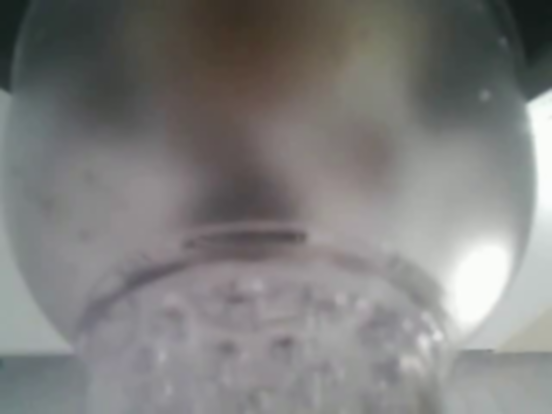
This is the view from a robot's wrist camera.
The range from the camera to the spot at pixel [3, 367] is 0.48 meters.
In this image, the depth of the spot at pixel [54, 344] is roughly 0.48 meters.
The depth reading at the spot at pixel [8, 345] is 0.45 meters.
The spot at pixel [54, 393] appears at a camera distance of 0.49 meters.
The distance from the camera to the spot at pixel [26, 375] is 0.49 meters.
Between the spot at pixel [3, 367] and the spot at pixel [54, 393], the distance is 0.06 meters.
